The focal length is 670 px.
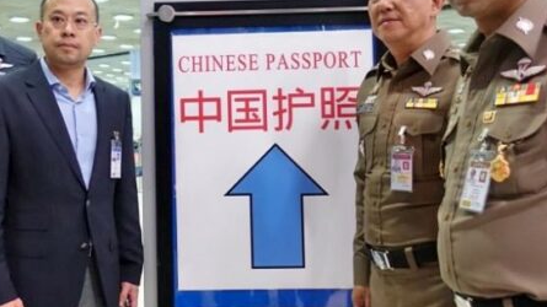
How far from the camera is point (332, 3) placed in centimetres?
198

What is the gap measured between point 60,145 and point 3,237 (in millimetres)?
288

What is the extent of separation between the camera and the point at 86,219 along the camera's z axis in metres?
1.85

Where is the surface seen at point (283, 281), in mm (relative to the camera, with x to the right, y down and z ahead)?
(27, 381, 2041)

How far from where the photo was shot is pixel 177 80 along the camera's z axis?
199 cm

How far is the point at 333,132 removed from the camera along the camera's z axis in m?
2.02

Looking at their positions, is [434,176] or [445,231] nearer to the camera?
[445,231]

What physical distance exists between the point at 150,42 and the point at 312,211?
70cm

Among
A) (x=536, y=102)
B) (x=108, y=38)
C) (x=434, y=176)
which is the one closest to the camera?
(x=536, y=102)

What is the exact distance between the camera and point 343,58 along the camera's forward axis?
2.01m

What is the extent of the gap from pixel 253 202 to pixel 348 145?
330 mm

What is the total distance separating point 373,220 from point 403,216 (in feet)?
0.33

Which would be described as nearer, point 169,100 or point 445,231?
point 445,231

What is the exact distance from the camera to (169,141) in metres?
1.99

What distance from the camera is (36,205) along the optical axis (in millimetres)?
1793

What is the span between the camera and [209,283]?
6.66 ft

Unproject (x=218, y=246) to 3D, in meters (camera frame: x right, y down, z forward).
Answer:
(-0.17, 0.28, 2.03)

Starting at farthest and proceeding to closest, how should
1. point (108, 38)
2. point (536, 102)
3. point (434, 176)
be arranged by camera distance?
1. point (108, 38)
2. point (434, 176)
3. point (536, 102)

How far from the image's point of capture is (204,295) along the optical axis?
203 cm

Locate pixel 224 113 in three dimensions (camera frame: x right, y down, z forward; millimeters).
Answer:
(-149, -120, 2003)

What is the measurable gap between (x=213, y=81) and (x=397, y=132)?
1.85ft

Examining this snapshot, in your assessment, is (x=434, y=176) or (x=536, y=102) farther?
(x=434, y=176)

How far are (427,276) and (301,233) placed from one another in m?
0.43
